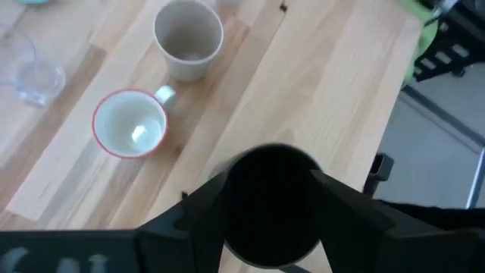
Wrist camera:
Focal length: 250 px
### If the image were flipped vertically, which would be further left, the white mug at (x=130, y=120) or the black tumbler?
the white mug

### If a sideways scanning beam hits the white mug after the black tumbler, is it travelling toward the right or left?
left

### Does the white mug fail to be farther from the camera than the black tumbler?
no

